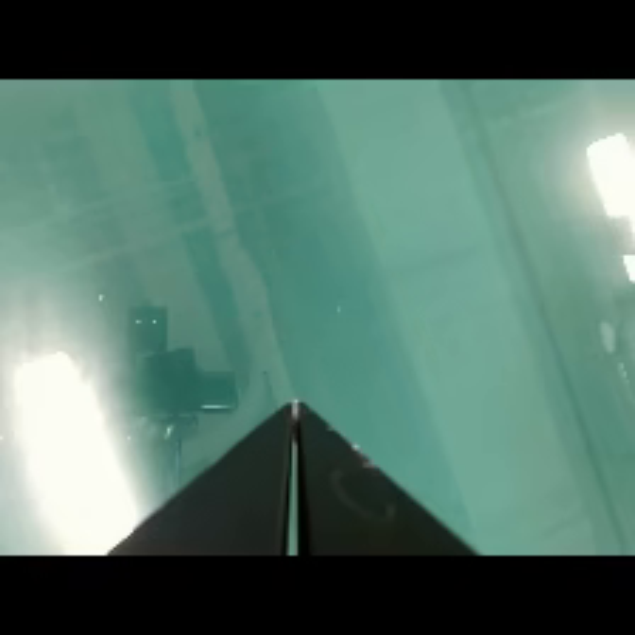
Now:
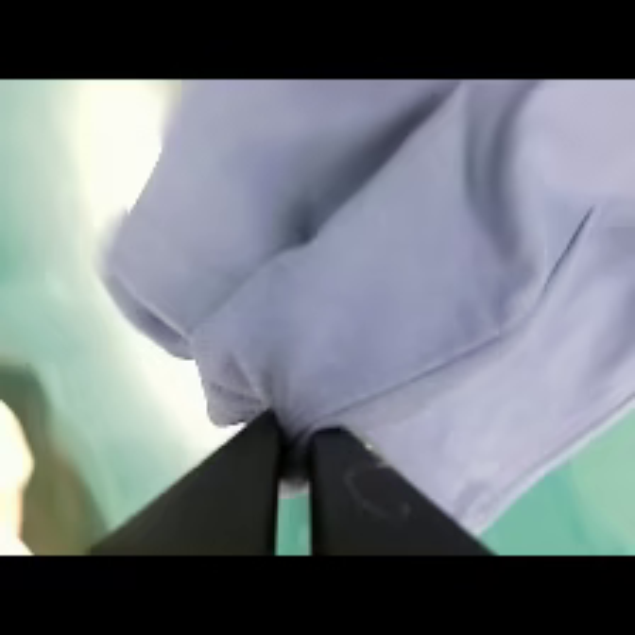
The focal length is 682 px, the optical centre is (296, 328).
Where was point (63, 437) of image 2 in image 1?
out of view
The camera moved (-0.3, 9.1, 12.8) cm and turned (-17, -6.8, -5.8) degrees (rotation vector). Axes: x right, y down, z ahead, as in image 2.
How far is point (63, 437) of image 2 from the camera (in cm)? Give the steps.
Same point in image 1: out of view, so can't triangulate
Depth by eye ≈ 31.5 cm
